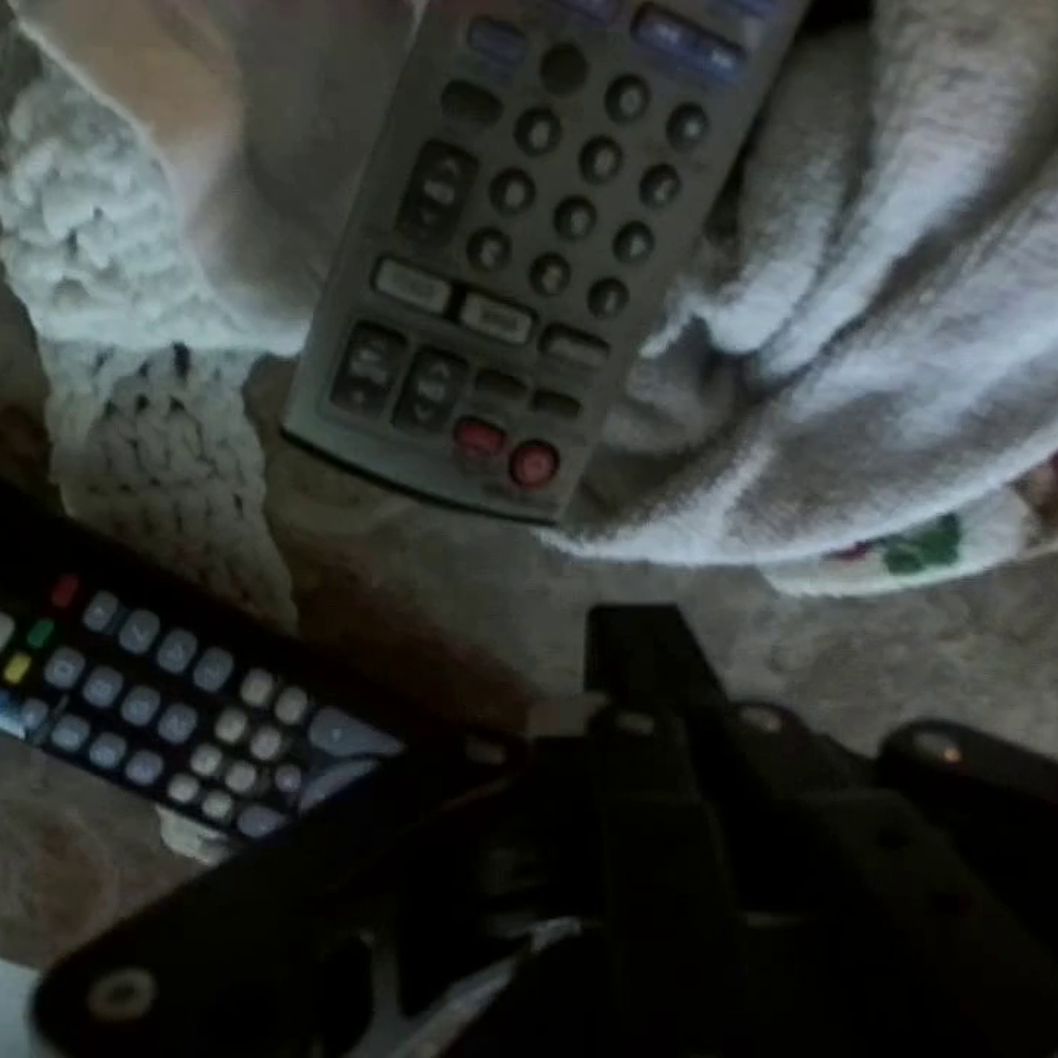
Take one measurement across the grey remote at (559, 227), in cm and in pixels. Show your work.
Actual size ≈ 4.6 cm
Edge pixels: (376, 143), (674, 281)
Apparent size = √((674 − 376)² + (281 − 143)²) = 328 px
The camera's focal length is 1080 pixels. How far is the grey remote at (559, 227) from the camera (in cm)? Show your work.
Distance = focal length × actual size ÷ apparent size = 1080 × 4.6 ÷ 328 = 15.1 cm
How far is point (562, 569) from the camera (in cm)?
24.7
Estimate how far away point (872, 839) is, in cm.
9.8
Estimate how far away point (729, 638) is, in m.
0.257
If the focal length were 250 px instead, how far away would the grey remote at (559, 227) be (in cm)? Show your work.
Distance = focal length × actual size ÷ apparent size = 250 × 4.6 ÷ 328 = 3.5 cm
